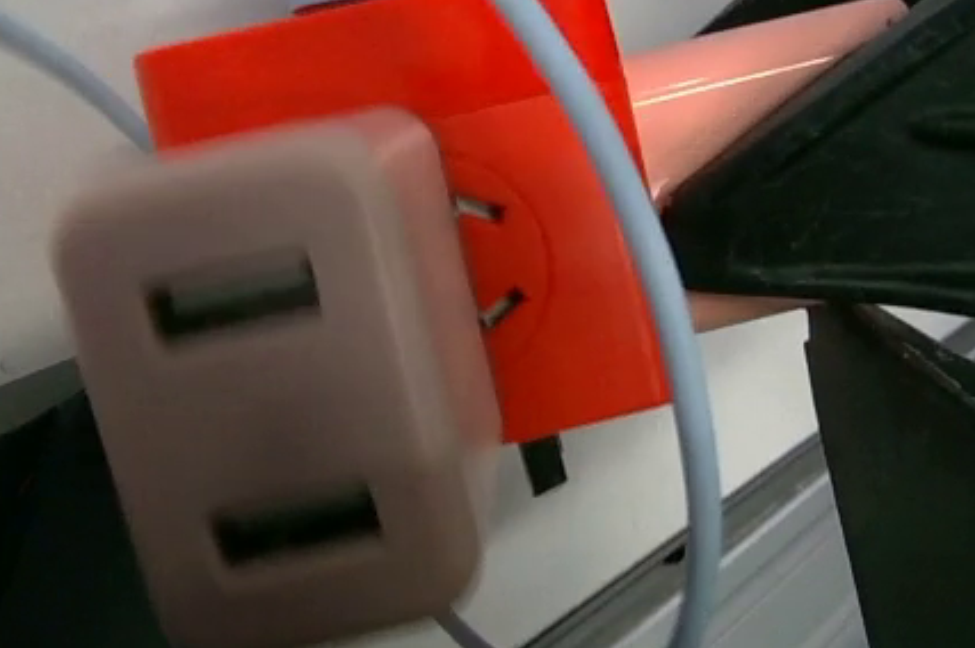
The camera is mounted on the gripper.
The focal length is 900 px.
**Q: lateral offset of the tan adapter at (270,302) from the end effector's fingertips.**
17 millimeters left.

